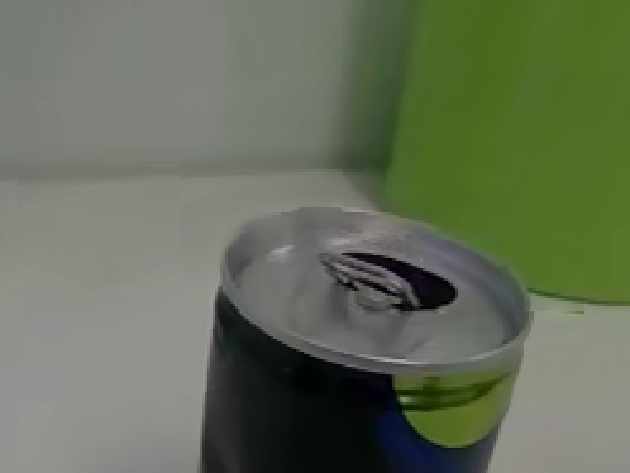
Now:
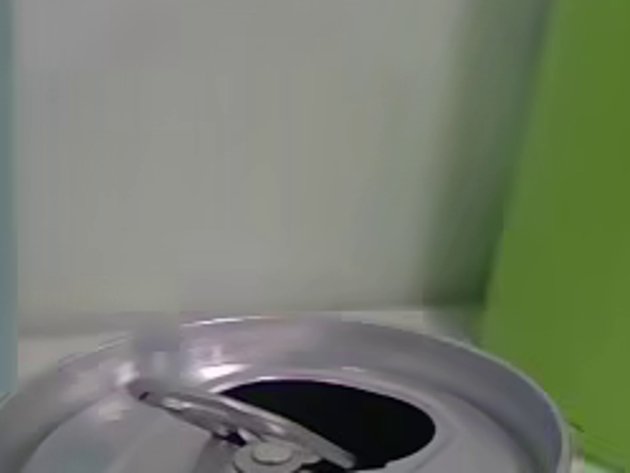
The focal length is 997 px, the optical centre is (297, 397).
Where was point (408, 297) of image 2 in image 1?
[326, 160]
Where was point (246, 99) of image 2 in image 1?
out of view
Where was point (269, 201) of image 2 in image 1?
[198, 62]
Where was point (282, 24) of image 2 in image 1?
out of view
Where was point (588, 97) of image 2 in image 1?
out of view
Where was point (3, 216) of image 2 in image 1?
out of view
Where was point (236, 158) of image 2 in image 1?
[168, 20]
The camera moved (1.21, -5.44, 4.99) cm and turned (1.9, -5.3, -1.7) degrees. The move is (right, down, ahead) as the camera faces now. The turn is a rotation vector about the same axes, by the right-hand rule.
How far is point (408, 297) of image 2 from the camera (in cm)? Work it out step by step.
Match in image 1: (326, 160)
Lens distortion: small
Corrected for the turn = (326, 160) rotated by (-1.9, 5.3, 1.7) degrees = (425, 195)
Shift in y = 195 - 297 = -102 px
Pixels from centre = 195 - 397 = -202 px
Depth = (focal length * move down - pixels from centre * move ahead) / shift = (997 * (-5.44) - (-202) * 4.99) / (-102) = (-5423.68 - (-1007.98)) / (-102) = -4415.7 / (-102) = 43.3 cm
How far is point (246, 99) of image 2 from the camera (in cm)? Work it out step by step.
Match in image 1: out of view, so can't triangulate
Depth by eye: about 35.8 cm
